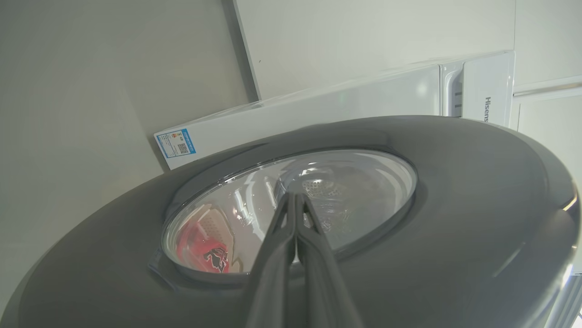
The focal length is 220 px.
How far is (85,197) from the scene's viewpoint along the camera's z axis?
469 millimetres

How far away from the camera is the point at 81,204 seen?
46.0 cm

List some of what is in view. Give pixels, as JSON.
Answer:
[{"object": "slanting grey strip", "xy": [242, 51]}]
